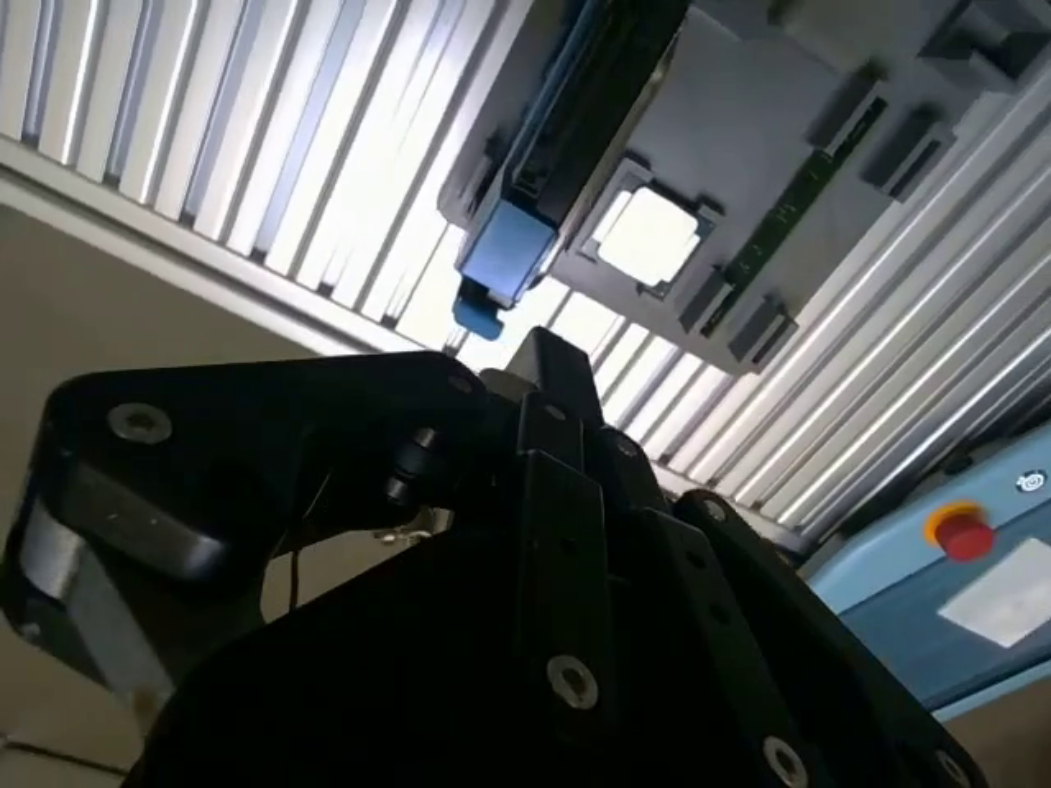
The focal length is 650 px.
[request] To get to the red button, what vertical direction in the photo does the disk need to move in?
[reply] Down.
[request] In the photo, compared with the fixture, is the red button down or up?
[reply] Down.
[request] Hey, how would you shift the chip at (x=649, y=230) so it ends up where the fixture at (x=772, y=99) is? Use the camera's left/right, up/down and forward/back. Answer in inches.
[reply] Right: 2 inches, up: 2 inches, back: 1 inch.
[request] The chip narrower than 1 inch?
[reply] Nope.
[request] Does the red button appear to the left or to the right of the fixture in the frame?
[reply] Right.
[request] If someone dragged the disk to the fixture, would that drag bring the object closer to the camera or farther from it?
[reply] Farther.
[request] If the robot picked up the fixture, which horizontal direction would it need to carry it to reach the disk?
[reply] Left.
